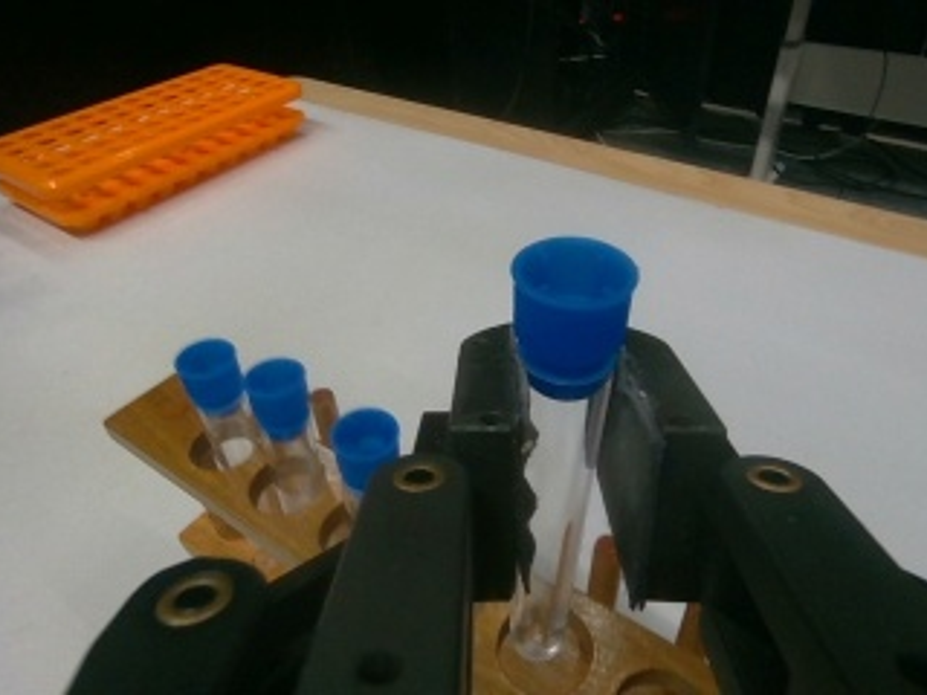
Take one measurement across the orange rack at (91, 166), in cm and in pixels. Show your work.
True size ≈ 23.2 cm
Opposite edges: (9, 196), (287, 103)
Size in the image = sqrt((287 - 9)^2 + (196 - 103)^2) = 293 px
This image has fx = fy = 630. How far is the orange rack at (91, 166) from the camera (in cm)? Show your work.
Depth = focal length * true size / size in the image = 630 * 23.2 / 293 = 49.9 cm
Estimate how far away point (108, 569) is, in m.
0.27
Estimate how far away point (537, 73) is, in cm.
166.0
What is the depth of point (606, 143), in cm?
201.9
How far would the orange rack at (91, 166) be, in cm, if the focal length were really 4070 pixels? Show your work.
Depth = focal length * true size / size in the image = 4070 * 23.2 / 293 = 322.3 cm
